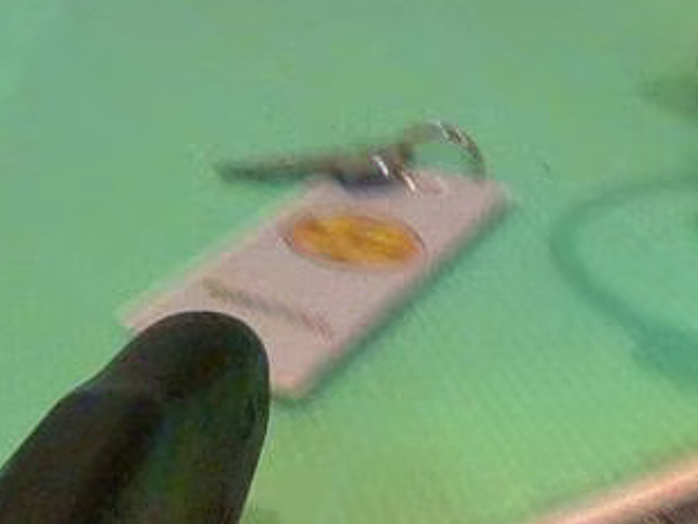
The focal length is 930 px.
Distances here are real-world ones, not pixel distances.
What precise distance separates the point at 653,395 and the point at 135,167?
0.17m

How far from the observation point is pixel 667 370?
17.4 centimetres

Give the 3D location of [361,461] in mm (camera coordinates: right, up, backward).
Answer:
(2, -36, -168)

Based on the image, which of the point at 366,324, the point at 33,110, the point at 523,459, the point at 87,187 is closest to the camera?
the point at 523,459

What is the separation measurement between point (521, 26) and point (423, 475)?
208 mm

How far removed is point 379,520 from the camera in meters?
0.16

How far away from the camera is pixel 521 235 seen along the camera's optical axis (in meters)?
0.22

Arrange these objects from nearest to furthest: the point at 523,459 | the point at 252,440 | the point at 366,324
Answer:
the point at 252,440 < the point at 523,459 < the point at 366,324

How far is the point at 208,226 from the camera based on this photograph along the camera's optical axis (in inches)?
9.59

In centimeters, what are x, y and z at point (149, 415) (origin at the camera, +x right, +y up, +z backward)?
(-1.6, -1.2, -7.7)

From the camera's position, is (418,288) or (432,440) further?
(418,288)

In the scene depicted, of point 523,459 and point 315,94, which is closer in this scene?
point 523,459

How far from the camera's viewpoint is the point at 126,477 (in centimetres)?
7.1

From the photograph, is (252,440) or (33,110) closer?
(252,440)

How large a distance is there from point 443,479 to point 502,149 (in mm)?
117

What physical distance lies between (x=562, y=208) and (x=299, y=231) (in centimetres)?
6.5

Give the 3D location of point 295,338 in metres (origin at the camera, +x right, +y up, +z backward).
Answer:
(-0.011, -0.016, -0.197)

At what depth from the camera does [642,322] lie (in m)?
0.19

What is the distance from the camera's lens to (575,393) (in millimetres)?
173

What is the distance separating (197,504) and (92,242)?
6.80 inches

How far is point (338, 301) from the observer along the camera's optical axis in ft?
0.67

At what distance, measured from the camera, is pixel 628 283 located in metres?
0.20

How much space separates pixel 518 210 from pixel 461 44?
111 millimetres
